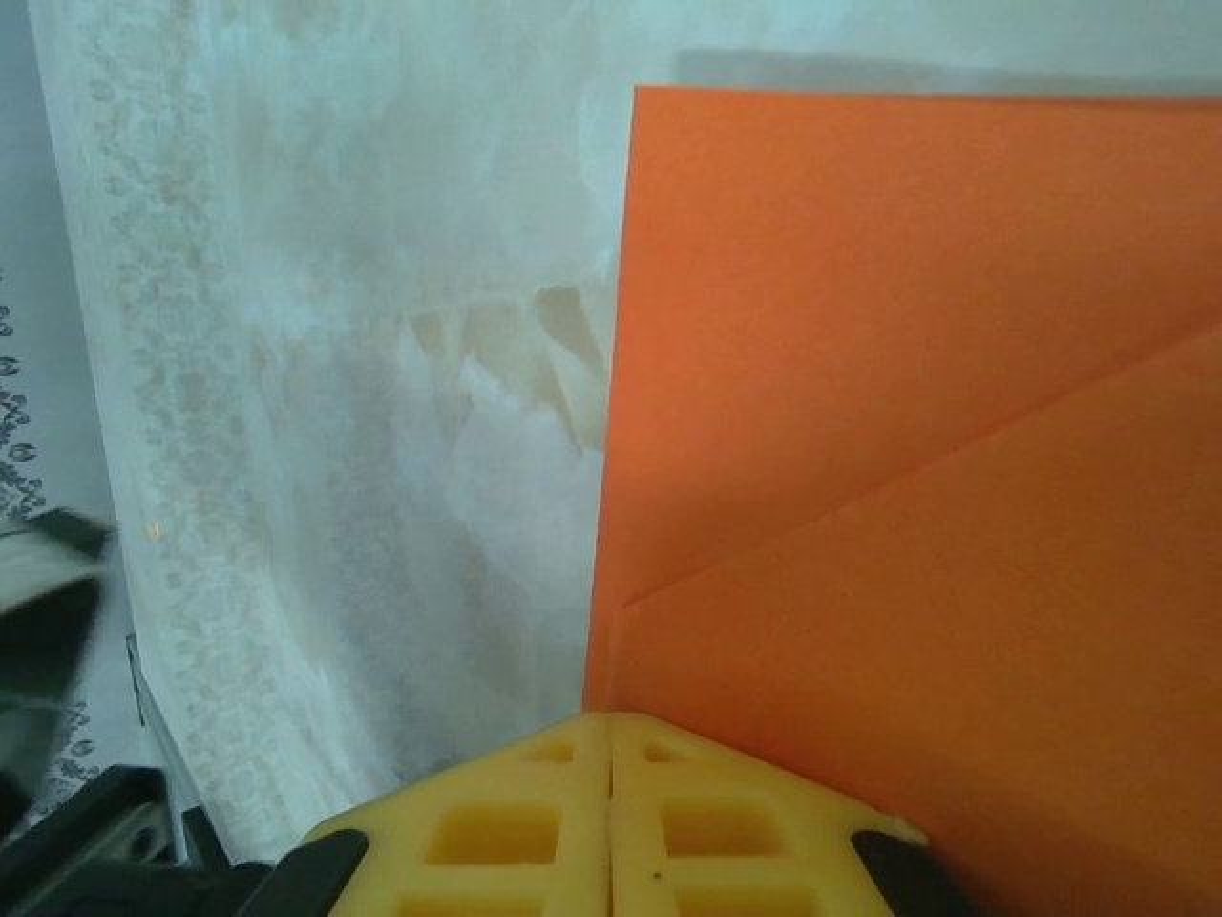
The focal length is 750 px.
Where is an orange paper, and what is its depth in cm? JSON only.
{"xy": [909, 549], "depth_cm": 6.3}
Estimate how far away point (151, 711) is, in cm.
51.7
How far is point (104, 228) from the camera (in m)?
0.344
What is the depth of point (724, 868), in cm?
5.8
